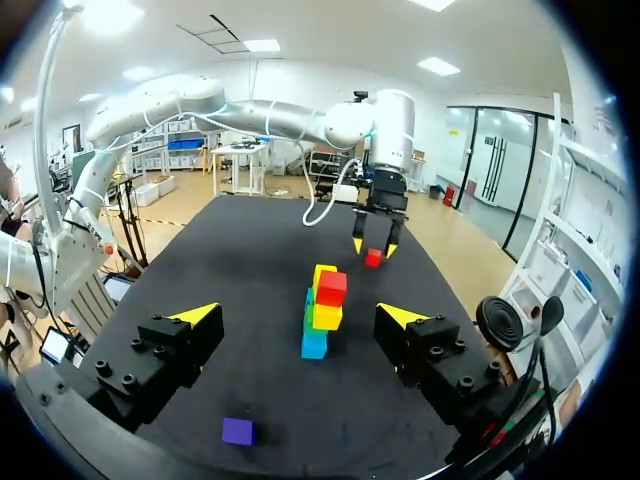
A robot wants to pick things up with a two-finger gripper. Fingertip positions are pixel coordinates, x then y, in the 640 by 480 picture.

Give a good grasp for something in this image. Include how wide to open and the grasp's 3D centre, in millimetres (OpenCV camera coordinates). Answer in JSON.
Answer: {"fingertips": [[360, 259], [382, 262]], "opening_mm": 53, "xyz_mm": [149, 64, 460]}

